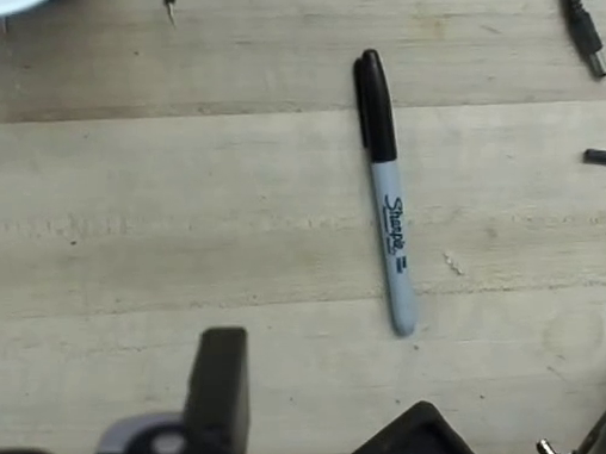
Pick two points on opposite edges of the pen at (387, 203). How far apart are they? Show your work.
True size: about 13.6 cm
Opposite edges: (366, 50), (406, 335)
Size in pixels = sqrt((406 - 366)^2 + (335 - 50)^2) = 288 px
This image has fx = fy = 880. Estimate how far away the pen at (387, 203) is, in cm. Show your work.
Depth = focal length * true size / size in pixels = 880 * 13.6 / 288 = 41.6 cm
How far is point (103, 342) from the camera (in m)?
0.421
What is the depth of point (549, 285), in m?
0.436
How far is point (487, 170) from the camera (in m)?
0.419
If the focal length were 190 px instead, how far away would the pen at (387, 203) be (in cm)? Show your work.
Depth = focal length * true size / size in pixels = 190 * 13.6 / 288 = 9.0 cm
